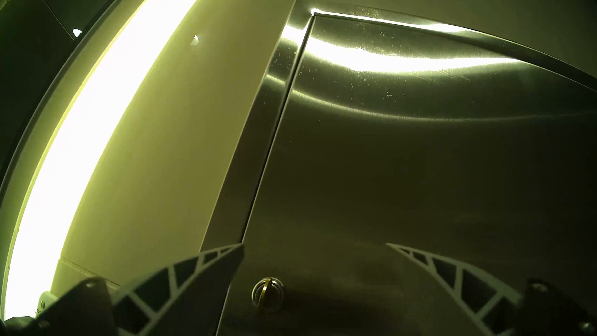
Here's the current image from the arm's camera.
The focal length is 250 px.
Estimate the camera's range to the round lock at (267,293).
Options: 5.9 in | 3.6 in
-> 5.9 in
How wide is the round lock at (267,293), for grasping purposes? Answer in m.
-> 0.020 m.
